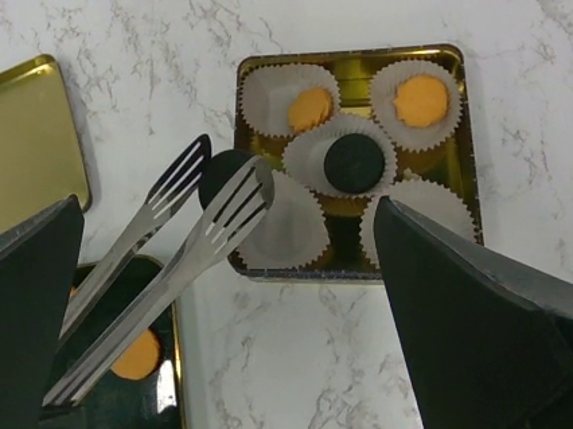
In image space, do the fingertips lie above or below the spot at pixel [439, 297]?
Above
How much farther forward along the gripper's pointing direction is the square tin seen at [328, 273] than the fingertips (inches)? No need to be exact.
3 inches
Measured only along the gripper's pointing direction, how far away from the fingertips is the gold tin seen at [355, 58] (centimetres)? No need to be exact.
24 centimetres
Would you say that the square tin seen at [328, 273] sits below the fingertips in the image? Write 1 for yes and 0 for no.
1
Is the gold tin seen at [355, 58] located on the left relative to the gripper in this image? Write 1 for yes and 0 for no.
0
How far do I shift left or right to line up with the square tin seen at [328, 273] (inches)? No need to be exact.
Right by 3 inches
